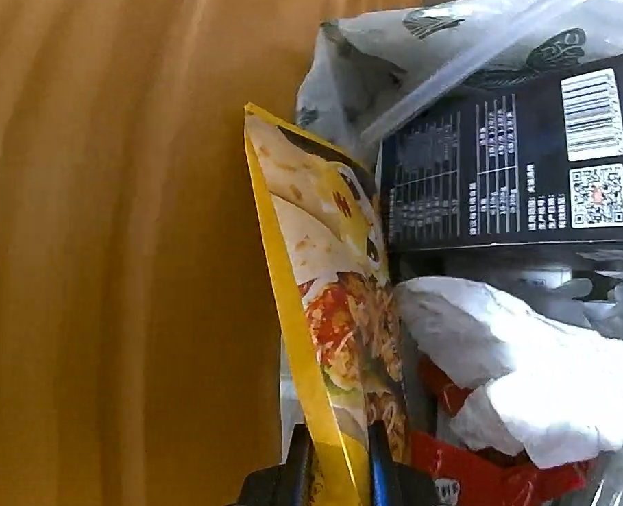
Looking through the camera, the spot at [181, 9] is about 0.139 meters away.
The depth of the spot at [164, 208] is 0.136 meters.
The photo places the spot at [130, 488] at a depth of 0.114 meters.
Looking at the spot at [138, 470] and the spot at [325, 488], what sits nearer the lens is the spot at [325, 488].
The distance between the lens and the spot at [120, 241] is 0.123 meters.
